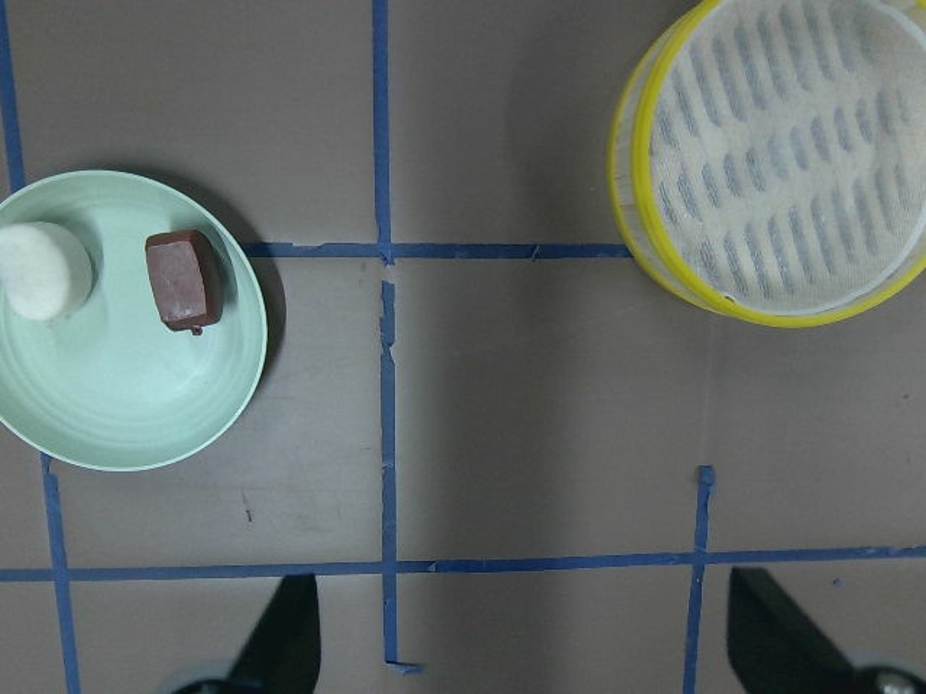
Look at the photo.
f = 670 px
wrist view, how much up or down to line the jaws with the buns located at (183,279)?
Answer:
According to the wrist camera, the buns located at (183,279) sits relative to the claw's center line at 3 in up.
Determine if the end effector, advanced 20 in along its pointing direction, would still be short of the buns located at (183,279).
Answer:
no
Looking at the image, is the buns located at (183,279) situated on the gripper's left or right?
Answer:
With respect to the fingers, the buns located at (183,279) is located on the left.
